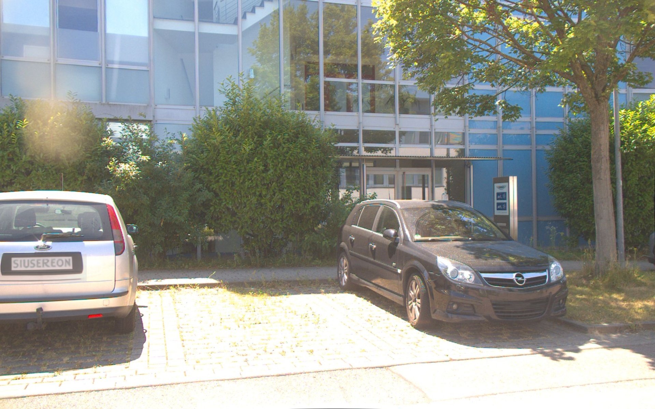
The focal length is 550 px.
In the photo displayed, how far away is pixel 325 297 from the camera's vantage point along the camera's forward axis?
8.65 metres

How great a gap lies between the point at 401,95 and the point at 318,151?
919 centimetres

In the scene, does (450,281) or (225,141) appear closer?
(450,281)

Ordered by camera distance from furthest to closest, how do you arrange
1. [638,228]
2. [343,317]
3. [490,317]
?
1. [638,228]
2. [343,317]
3. [490,317]

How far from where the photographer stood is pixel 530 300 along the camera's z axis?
5.91 meters

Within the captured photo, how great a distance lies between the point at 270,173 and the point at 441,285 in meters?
6.09

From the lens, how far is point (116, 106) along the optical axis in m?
14.4

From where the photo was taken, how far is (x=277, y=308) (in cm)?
757

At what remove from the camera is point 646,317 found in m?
6.74

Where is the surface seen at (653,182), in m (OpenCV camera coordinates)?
(8.21, -0.46, 14.12)

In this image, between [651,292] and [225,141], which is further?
[225,141]

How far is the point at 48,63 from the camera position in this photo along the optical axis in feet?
45.8

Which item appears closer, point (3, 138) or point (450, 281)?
point (450, 281)

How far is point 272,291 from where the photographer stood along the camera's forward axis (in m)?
9.09

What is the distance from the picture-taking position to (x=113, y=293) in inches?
211

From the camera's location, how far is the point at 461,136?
18021 millimetres

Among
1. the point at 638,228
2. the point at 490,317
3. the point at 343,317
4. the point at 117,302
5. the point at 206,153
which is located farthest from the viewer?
the point at 638,228

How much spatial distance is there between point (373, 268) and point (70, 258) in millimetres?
4124

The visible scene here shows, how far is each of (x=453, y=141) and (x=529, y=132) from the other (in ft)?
8.04

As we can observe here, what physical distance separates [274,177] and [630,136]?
9373 mm

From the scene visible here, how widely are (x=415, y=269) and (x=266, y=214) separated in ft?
18.2

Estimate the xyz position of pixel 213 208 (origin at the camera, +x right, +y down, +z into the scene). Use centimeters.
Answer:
(-248, 14, 1146)

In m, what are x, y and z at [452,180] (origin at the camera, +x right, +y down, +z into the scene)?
(4.08, -0.66, 18.72)
